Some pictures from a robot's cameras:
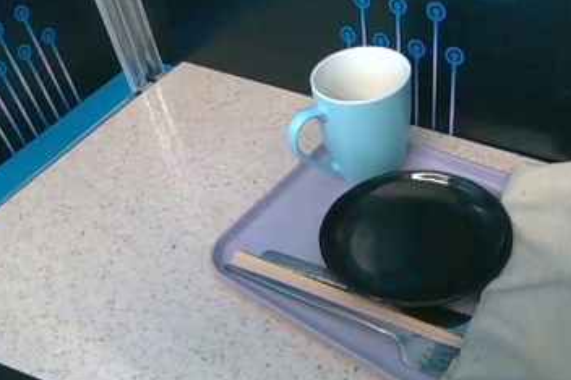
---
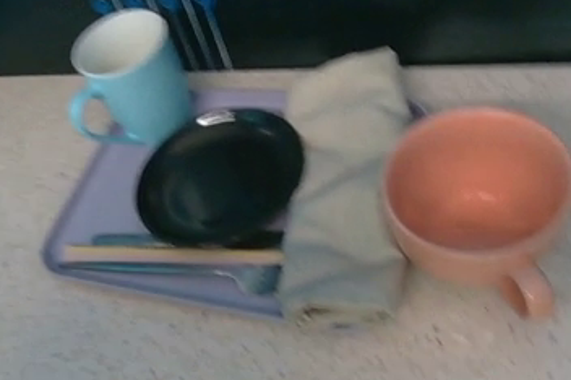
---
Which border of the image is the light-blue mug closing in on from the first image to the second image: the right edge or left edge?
left edge
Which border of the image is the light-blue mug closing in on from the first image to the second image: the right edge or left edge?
left edge
